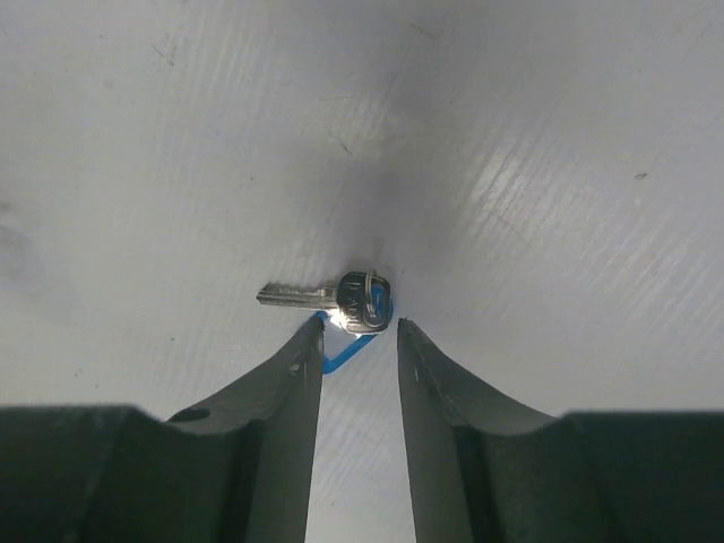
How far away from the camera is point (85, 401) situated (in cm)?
20.5

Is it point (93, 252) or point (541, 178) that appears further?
point (93, 252)

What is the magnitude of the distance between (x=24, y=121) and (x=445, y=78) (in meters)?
0.152

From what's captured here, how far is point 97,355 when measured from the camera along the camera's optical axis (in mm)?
195

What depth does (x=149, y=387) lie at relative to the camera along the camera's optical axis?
198mm

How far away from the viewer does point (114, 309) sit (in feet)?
0.607

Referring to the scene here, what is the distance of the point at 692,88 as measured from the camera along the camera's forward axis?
13.4 cm

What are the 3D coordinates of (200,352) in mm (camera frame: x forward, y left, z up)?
(188, 69, -32)

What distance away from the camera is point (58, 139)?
0.531 ft

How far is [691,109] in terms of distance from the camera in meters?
0.136

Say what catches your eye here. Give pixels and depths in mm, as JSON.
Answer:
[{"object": "solid-blue key", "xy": [364, 301], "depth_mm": 167}]

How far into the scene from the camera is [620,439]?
32 millimetres

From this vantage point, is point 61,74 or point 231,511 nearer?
point 231,511

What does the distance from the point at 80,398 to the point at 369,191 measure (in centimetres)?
16.7

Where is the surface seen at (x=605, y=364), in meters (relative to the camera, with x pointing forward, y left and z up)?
(0.170, -0.094, -0.034)

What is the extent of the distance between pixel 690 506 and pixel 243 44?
6.25 inches

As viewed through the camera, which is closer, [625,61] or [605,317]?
[625,61]
